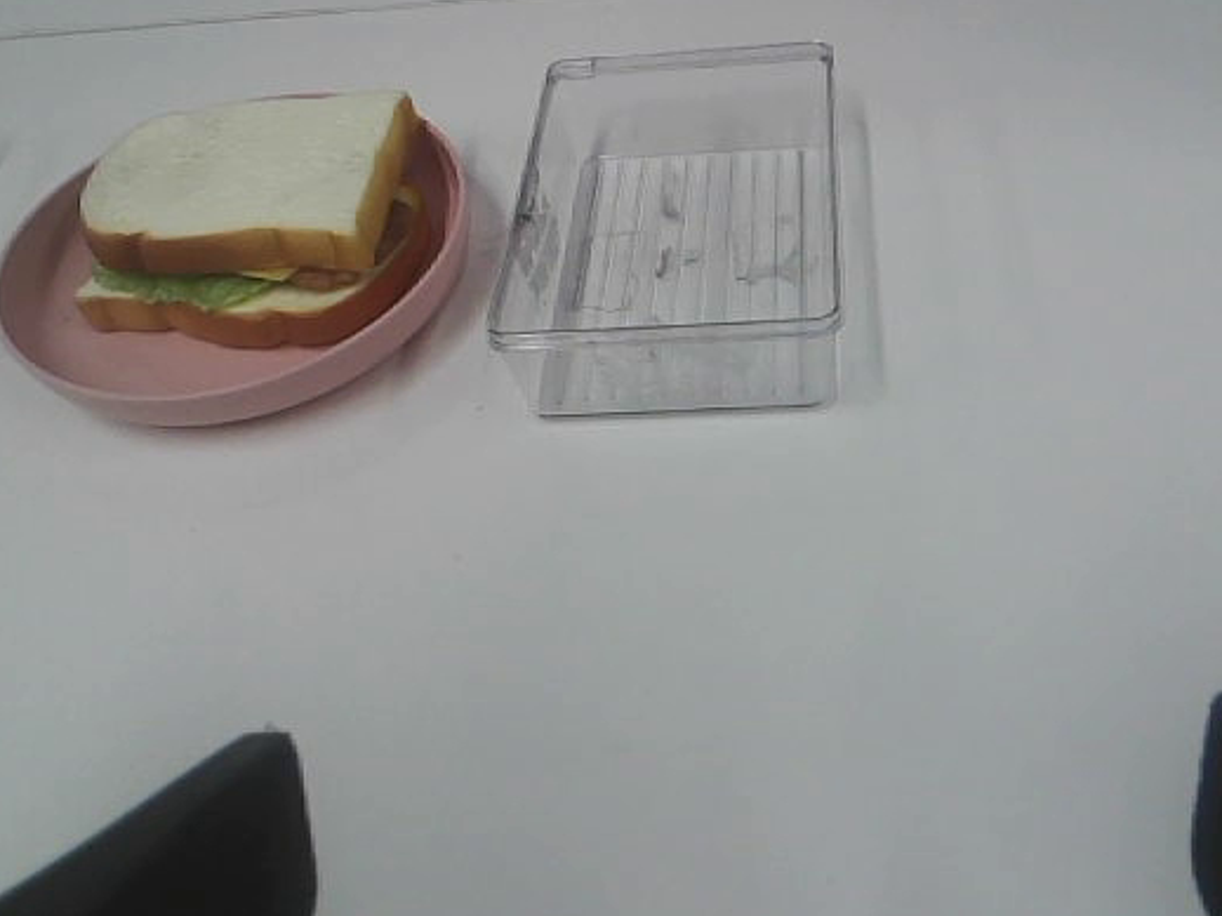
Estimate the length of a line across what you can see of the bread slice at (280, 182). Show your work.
Physical size ≈ 13.6 cm
Endpoints: (85, 186), (398, 180)
Apparent size = √((398 - 85)² + (186 - 180)²) = 313 px
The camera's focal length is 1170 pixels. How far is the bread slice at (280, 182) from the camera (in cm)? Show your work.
Depth = focal length × physical size / apparent size = 1170 × 13.6 / 313 = 50.8 cm
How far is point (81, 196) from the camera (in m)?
0.513
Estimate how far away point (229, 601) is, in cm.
42.5
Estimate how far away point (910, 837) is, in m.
0.344
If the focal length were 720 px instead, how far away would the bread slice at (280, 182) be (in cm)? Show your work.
Depth = focal length × physical size / apparent size = 720 × 13.6 / 313 = 31.3 cm
